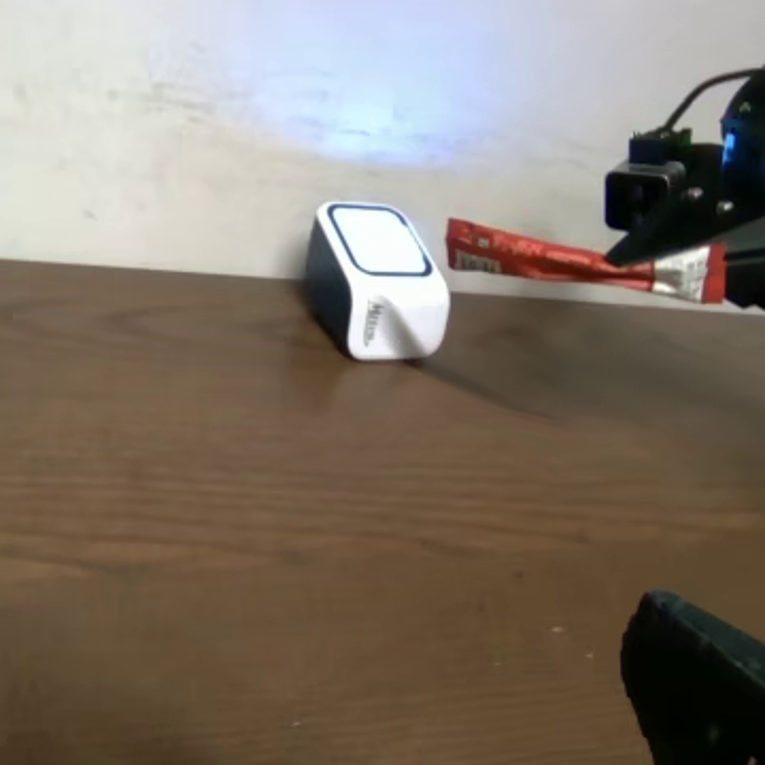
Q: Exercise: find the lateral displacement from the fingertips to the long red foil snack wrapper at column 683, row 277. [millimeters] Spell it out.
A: Two hundred seven millimetres to the right.
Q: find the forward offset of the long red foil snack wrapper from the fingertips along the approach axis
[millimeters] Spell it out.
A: Two hundred seventy-nine millimetres.
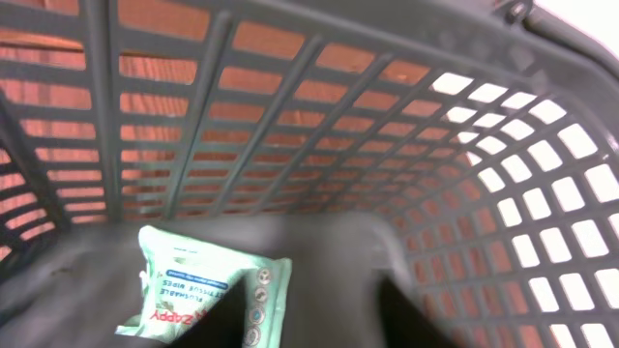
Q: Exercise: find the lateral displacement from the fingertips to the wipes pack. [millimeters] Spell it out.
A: Eighty-nine millimetres to the left.
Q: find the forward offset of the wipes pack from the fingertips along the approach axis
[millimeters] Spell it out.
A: One hundred twelve millimetres.
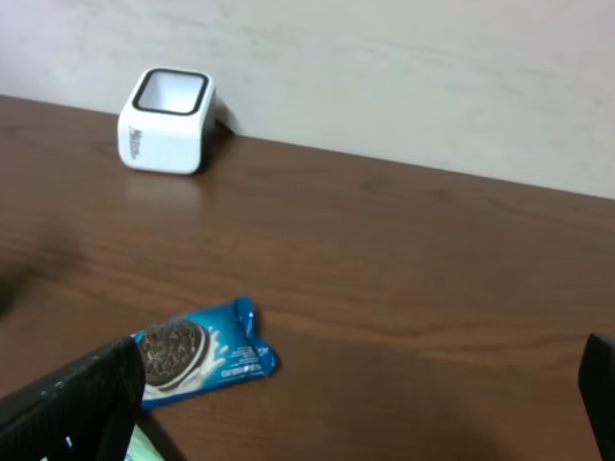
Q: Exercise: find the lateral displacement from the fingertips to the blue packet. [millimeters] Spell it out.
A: Eighty-nine millimetres to the left.
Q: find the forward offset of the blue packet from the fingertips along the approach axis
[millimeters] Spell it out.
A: One hundred twenty-seven millimetres.
